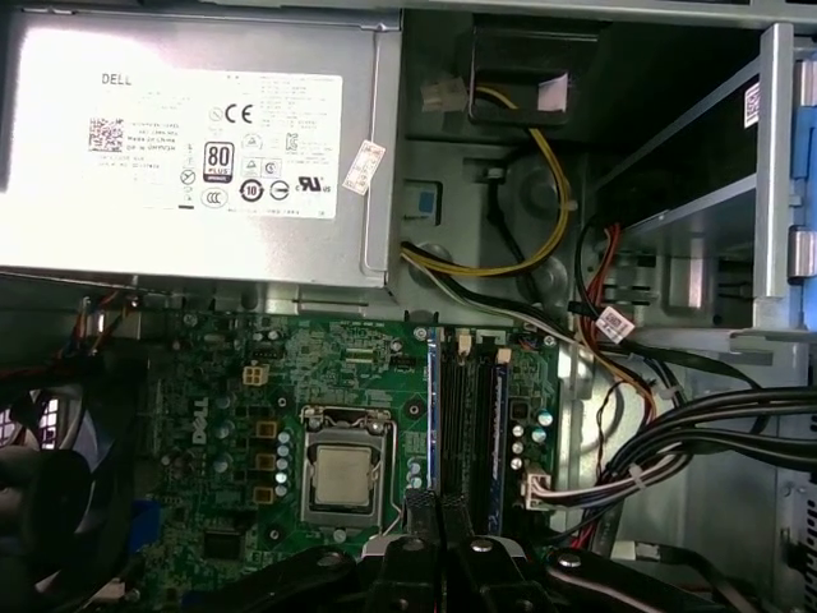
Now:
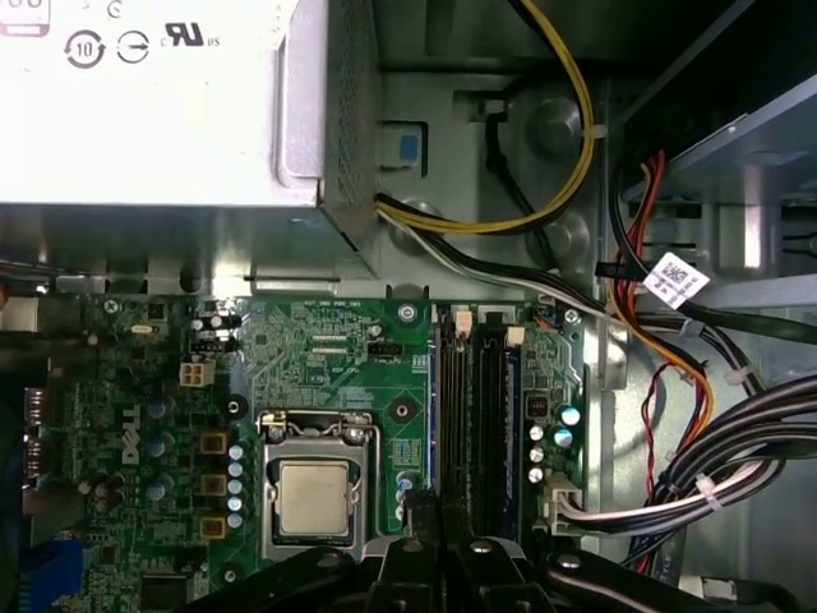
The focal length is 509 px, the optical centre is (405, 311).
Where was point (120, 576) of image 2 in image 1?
[188, 531]
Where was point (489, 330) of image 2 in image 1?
[484, 350]
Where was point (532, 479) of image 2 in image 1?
[514, 467]
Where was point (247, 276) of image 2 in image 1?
[294, 299]
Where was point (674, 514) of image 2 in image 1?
[613, 491]
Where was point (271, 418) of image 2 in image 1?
[311, 411]
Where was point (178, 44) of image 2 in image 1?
[305, 189]
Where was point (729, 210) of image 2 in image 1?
[678, 261]
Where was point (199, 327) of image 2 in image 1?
[259, 339]
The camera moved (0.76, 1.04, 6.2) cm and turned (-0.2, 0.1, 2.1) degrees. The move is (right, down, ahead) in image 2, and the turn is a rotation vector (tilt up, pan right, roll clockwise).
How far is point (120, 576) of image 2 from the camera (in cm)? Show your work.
Same point in image 1: (188, 531)
Lens distortion: small
Without the rotation = (188, 531) rotated by (0.2, -0.1, -2.1) degrees = (195, 537)
Disparity in x = 195 − 120 = 75 px
Pixels from centre = 195 − 405 = -210 px
Depth = (focal length × move right − pixels from centre × move ahead) / disparity = (509 × 0.76 − (-210) × 6.2) / 75 = (386.84 − (-1302)) / 75 = 1688.84 / 75 = 22.5 cm
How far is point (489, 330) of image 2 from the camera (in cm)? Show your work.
Same point in image 1: (484, 350)
Lens distortion: small
Without the rotation = (484, 350) rotated by (0.2, -0.1, -2.1) degrees = (484, 345)
Disparity in y = 345 − 330 = 15 px
Pixels from centre = 345 − 311 = 34 px
Depth = (focal length × move down − pixels from centre × move ahead) / disparity = (509 × 1.04 − 34 × 6.2) / 15 = (529.36 − 210.8) / 15 = 318.56 / 15 = 21.2 cm
